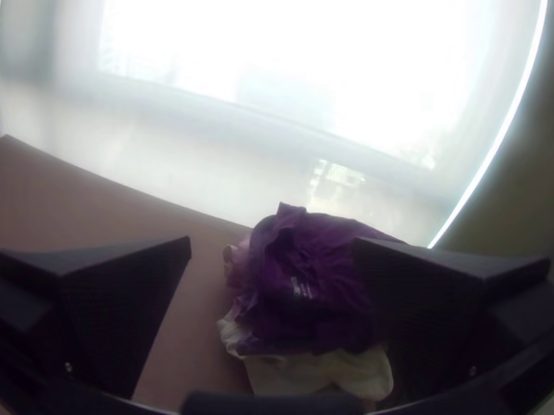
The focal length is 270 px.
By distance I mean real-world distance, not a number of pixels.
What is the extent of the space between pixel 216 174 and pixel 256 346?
19.18 inches

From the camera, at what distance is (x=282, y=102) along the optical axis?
0.564 metres

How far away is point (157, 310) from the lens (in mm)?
80

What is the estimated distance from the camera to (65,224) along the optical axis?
434mm

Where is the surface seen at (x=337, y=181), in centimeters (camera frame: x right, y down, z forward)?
(15.6, -6.5, 67.0)

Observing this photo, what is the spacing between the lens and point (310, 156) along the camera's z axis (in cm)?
63.7

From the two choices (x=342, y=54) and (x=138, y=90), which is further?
(x=138, y=90)

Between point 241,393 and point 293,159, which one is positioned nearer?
point 241,393

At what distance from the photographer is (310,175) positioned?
66.8 centimetres

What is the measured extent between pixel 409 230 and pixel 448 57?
0.513 m

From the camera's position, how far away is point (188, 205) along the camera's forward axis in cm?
63.5

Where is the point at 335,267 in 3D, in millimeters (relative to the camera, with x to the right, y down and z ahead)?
(82, 87, 362)

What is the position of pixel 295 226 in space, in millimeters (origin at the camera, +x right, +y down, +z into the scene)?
(28, 28, 391)

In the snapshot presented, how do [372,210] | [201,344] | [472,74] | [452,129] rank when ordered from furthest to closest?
1. [372,210]
2. [452,129]
3. [472,74]
4. [201,344]

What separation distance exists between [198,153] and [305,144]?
0.279 metres

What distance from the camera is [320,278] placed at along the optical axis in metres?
0.347

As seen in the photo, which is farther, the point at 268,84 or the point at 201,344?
the point at 268,84

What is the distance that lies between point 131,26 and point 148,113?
0.800 ft

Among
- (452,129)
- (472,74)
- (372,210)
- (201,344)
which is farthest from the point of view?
(372,210)

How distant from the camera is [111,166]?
67.5 centimetres

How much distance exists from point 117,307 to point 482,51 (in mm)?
758

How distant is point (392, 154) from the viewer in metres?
0.611

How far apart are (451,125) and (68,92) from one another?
1.120 meters
